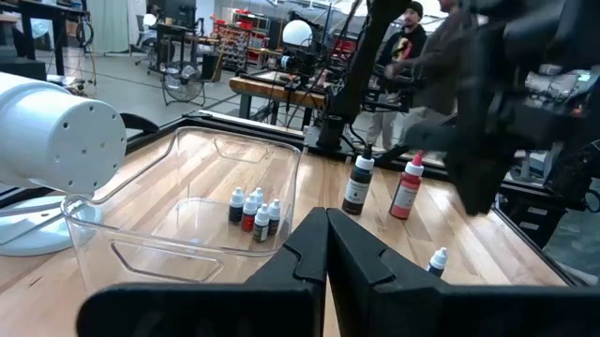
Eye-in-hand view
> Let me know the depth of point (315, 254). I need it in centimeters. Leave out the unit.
7.0
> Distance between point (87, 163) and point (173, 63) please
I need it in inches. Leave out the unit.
154.2
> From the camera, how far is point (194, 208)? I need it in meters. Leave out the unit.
0.433
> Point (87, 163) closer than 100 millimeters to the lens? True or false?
False
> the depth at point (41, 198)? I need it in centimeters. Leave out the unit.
36.8
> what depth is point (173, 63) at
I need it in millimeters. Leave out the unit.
3708
